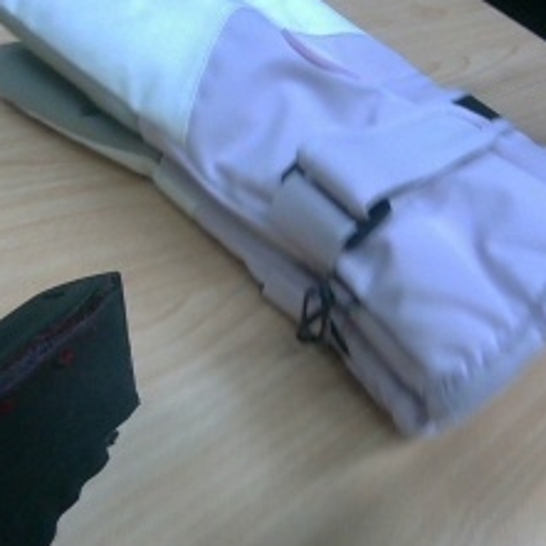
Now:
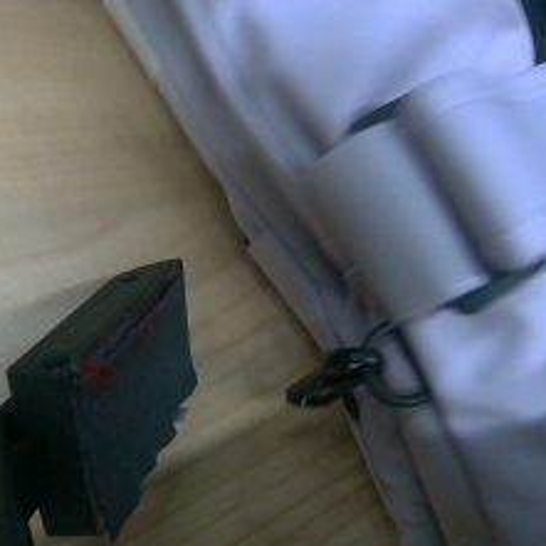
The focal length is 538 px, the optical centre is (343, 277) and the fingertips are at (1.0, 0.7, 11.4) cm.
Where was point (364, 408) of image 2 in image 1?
[351, 347]
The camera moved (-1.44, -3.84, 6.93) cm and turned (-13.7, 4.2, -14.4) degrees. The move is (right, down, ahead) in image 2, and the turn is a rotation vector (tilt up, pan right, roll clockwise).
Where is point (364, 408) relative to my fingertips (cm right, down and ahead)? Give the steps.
Match in image 1: (351, 347)
Lens distortion: small
With the camera's turn undone = (351, 347) rotated by (13.7, -4.2, 14.4) degrees = (310, 214)
Shift in y = 214 − 408 = -194 px
Pixels from centre = 214 − 277 = -63 px
Depth = (focal length × move down − pixels from centre × move ahead) ÷ shift = (538 × (-3.84) − (-63) × 6.93) ÷ (-194) = (-2065.92 − (-436.59)) ÷ (-194) = -1629.33 ÷ (-194) = 8.4 cm
Right of the camera = (x − centre x) × depth ÷ focal length = (364 − 343) × 8.4 ÷ 538 = 0.3 cm
Down from the camera = (y − centre y) × depth ÷ focal length = (408 − 277) × 8.4 ÷ 538 = 2.0 cm
From the fingertips = (right, down, depth) − fingertips = (0.3, 2.0, 8.4) − (1.0, 0.7, 11.4) = (-0.7, 1.3, -3.0) cm
Would the fingertips close on that exact spot? maybe
